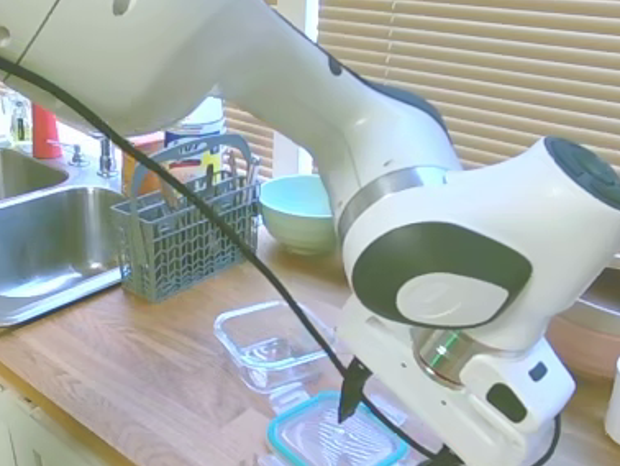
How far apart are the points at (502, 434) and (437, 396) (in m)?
0.057
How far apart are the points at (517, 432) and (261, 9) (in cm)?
33.8
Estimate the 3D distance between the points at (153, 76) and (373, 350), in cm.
35.6
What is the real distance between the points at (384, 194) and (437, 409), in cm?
22.1
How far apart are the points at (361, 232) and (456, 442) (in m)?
0.231
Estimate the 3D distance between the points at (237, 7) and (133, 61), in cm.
5.9
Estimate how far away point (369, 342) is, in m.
0.558
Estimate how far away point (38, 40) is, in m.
0.250
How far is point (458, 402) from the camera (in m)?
0.509
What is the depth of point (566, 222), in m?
0.370
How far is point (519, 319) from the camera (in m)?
0.427
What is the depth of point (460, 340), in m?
0.453
